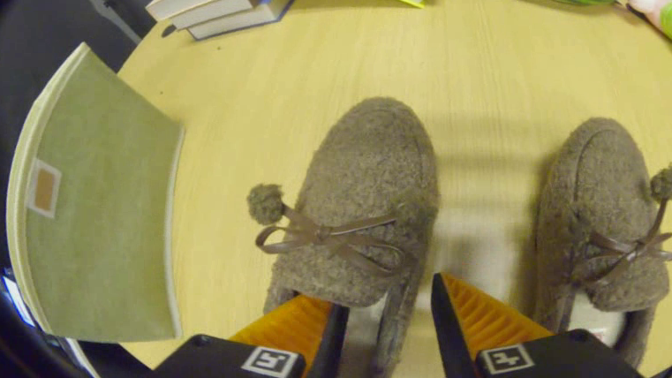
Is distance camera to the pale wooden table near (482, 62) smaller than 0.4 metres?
Yes
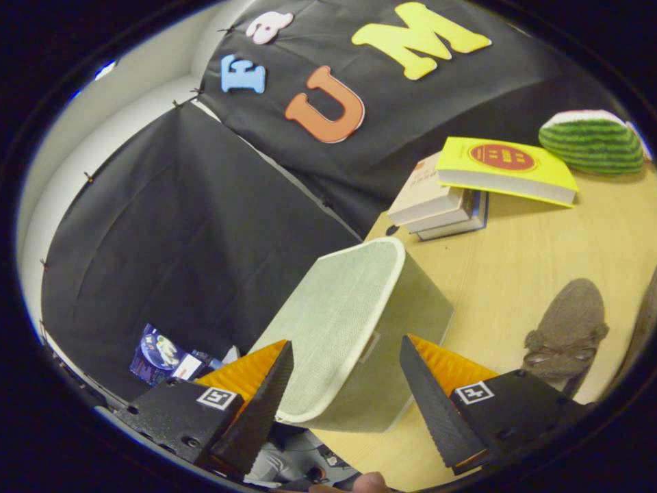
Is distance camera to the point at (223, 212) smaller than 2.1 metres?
Yes
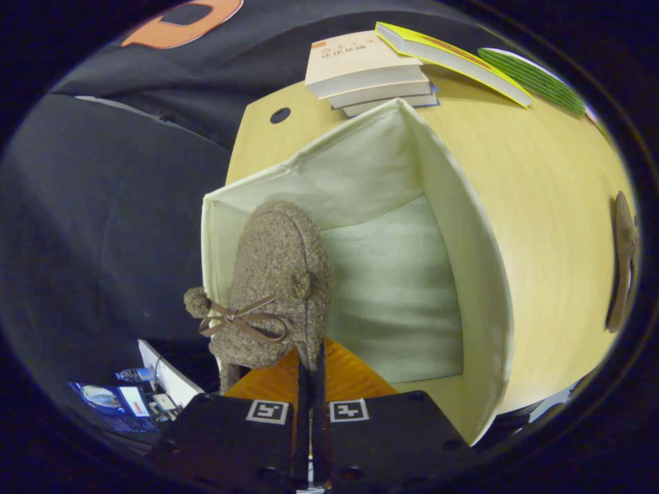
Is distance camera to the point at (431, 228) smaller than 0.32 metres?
Yes
